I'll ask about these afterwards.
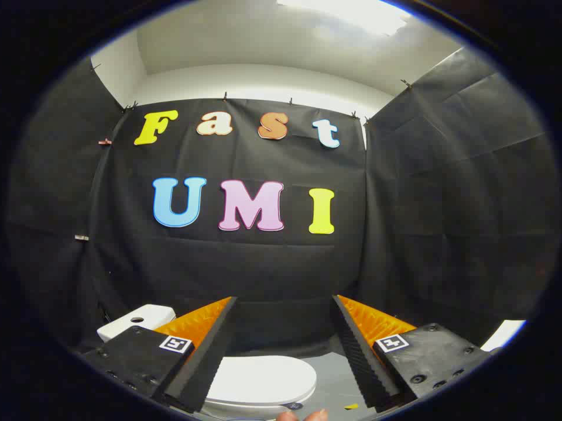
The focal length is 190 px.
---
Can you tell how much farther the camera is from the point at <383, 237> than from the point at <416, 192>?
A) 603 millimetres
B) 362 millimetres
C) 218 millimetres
C)
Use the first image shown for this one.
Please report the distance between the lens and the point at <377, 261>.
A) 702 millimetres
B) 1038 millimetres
B)
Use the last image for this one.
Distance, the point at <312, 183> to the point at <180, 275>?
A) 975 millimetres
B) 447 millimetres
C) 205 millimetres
A)
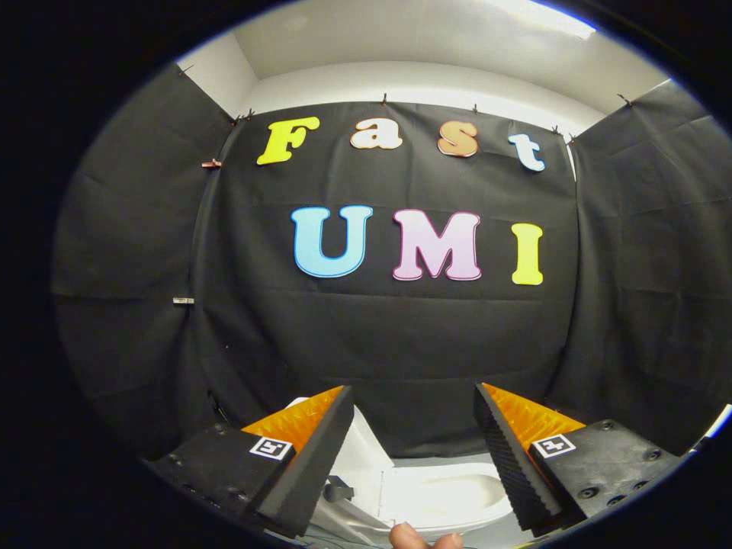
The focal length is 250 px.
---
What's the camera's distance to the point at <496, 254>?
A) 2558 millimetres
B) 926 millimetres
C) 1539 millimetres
B)
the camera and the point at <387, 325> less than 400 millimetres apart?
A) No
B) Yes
A)
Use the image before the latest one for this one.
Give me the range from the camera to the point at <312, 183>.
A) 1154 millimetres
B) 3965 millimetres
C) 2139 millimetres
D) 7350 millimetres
A)
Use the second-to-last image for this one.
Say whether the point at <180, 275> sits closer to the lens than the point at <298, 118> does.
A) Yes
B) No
A)
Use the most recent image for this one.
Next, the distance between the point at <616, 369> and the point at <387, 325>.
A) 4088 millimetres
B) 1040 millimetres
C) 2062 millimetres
B)
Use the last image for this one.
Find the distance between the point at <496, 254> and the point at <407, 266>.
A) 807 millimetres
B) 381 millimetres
B)
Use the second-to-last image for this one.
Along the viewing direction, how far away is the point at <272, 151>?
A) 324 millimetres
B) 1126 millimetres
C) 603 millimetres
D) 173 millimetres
B)
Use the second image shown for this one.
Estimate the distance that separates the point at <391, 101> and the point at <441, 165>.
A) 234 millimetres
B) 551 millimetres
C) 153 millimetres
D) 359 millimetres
B)
